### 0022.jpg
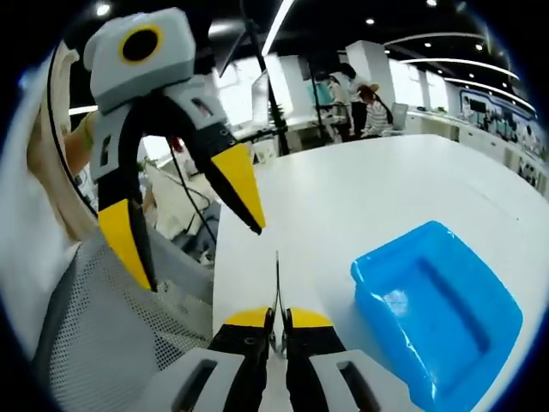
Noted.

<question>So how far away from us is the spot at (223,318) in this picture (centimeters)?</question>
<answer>The spot at (223,318) sits about 17.3 cm away.</answer>
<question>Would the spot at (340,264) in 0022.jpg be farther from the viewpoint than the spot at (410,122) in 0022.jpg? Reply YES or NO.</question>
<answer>NO</answer>
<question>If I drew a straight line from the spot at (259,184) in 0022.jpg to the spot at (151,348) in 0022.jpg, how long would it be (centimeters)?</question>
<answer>Straight line: 42.6 cm.</answer>
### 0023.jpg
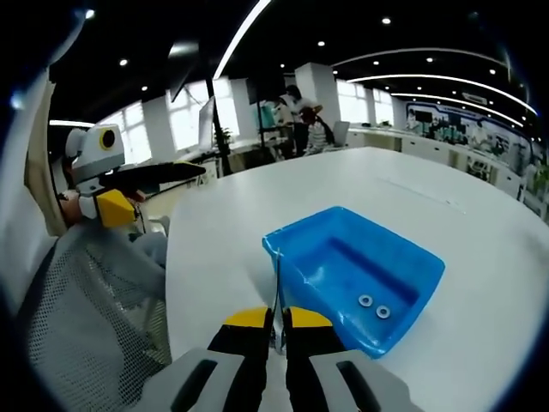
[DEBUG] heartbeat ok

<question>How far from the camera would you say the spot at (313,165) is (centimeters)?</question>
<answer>It's 66.6 cm away.</answer>
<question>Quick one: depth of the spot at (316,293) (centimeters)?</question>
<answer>It's about 13.2 cm away.</answer>
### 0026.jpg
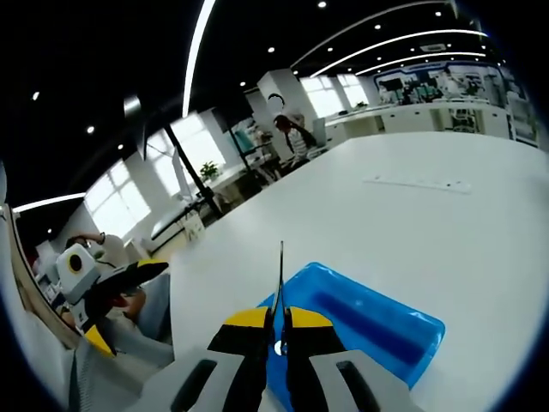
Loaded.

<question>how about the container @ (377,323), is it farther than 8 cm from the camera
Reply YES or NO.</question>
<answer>YES</answer>
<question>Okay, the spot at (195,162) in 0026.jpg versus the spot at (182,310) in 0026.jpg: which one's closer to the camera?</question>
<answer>I'd say the spot at (182,310) in 0026.jpg.</answer>
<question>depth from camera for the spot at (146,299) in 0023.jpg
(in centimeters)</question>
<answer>Around 18.8 cm.</answer>
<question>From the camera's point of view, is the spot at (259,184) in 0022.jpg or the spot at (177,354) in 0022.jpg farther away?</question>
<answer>The spot at (259,184) in 0022.jpg is further away.</answer>
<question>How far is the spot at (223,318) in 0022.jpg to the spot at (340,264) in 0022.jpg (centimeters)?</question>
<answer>Approximately 14.9 cm.</answer>
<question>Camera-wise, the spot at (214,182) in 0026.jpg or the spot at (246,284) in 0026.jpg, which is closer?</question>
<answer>The spot at (246,284) in 0026.jpg is closer to the camera.</answer>
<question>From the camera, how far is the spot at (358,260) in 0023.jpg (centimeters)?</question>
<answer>21.0 cm, roughly.</answer>
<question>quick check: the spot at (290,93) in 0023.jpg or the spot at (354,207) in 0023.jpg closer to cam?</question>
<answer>The spot at (354,207) in 0023.jpg is in front.</answer>
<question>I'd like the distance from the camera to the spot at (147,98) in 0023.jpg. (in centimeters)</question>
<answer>Around 261.0 cm.</answer>
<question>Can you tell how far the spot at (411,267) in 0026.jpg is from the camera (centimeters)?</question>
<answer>The spot at (411,267) in 0026.jpg sits about 17.9 cm away.</answer>
